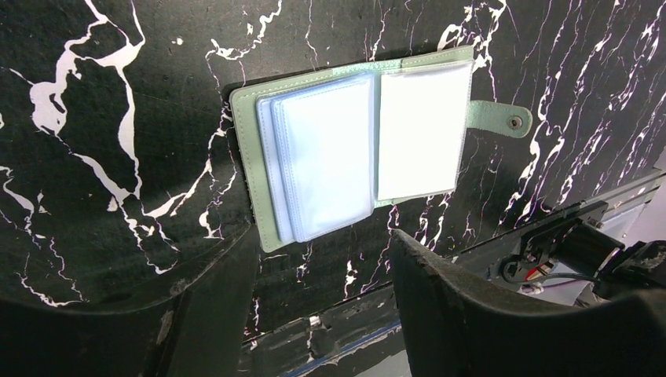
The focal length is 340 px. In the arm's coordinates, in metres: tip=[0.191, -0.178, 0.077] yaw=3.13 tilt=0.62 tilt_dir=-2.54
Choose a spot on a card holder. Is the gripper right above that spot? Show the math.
Card holder: pixel (322, 115)
Spot straight below the gripper: (272, 179)
Gap right in the picture ≈ 0.031 m
Gap up in the picture ≈ 0.032 m
Picture right, in the arm's axes = (cos(yaw), sin(yaw)) = (cos(3.13), sin(3.13)) = (-1.000, 0.012)
Picture up, in the arm's axes = (-sin(yaw), cos(yaw)) = (-0.012, -1.000)
Move = gap right × picture right + gap up × picture up = 0.031 × (-1.000, 0.012) + 0.032 × (-0.012, -1.000) = (-0.031, -0.032) m
New position = tip + move = (0.191, -0.178) + (-0.031, -0.032) = (0.160, -0.210) m
Distance to move = √((-0.031)² + (-0.032)²) = 0.045 m
Lined up (within 0.02 m)? 0.045 ≥ 0.02, so no
